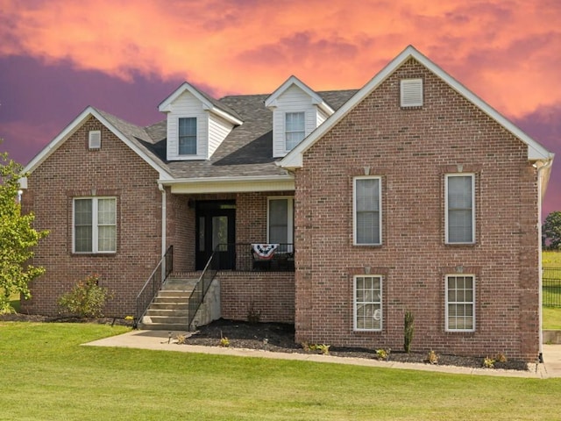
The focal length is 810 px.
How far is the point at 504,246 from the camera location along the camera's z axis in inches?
872

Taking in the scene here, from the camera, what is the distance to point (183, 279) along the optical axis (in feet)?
90.0

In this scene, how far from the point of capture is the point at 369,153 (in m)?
23.1

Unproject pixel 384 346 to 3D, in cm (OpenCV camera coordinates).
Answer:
(291, 382, 2277)

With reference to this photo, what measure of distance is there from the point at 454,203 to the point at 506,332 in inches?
149

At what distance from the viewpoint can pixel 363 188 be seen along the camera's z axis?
23.2 meters

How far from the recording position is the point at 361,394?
16.2 m

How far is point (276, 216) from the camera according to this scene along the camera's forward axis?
28.5 metres

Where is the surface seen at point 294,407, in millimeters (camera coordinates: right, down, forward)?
(257, 3503, 14469)

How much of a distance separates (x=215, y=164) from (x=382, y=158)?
773 cm

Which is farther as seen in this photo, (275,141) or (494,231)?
(275,141)

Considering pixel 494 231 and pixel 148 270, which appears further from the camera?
pixel 148 270

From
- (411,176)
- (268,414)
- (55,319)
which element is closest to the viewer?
(268,414)

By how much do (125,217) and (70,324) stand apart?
416 cm

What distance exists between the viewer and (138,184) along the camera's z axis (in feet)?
91.5

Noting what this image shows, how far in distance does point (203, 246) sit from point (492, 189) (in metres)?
11.6

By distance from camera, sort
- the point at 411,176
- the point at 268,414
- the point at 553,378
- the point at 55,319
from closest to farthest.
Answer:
the point at 268,414
the point at 553,378
the point at 411,176
the point at 55,319

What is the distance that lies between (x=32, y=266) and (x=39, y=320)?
2.15m

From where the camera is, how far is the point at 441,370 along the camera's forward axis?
19.8 meters

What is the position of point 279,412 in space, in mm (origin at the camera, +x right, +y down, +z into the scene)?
(-22, 3434, 13812)

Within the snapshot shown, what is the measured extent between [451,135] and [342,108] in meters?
3.15

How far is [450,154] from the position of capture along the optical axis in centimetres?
2262

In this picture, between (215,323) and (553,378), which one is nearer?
(553,378)
